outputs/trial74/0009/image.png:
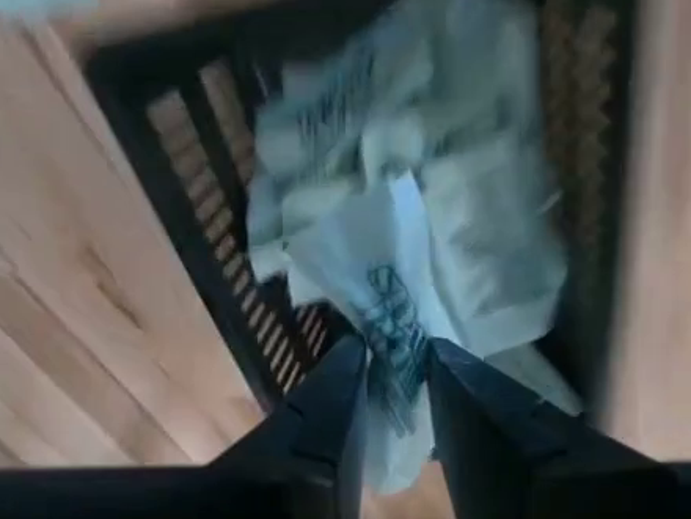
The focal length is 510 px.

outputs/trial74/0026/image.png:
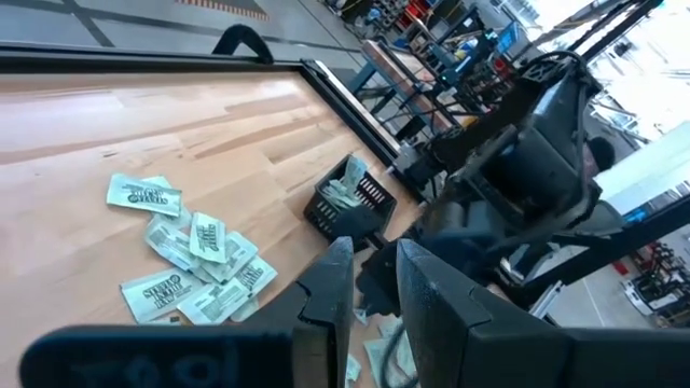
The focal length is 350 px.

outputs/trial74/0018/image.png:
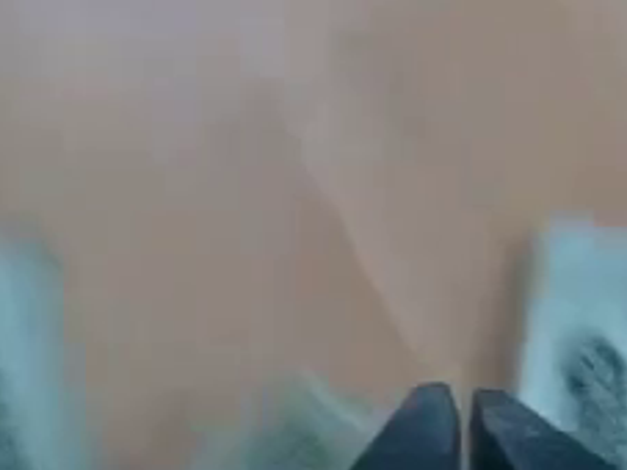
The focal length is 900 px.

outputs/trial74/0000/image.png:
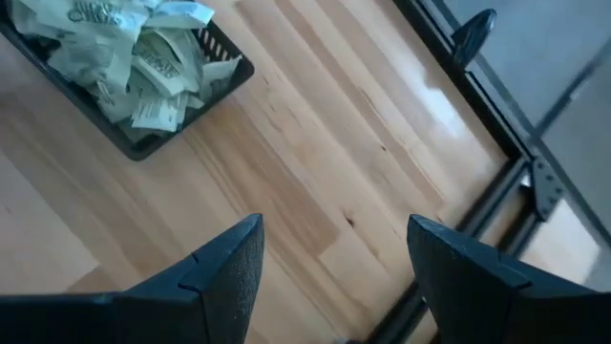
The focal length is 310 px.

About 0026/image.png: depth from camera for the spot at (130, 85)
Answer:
The camera is 41.7 centimetres from the spot at (130, 85).
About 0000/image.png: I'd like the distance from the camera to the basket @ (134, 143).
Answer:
The basket @ (134, 143) sits about 21.2 centimetres away.
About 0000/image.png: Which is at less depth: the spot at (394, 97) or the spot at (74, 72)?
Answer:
I'd say the spot at (74, 72).
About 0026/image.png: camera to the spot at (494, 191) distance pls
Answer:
Roughly 29.7 centimetres from the viewpoint.
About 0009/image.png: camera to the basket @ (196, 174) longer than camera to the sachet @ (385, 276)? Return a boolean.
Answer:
true
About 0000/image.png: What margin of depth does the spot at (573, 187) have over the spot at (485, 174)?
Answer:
Roughly 141.3 centimetres farther from the camera.
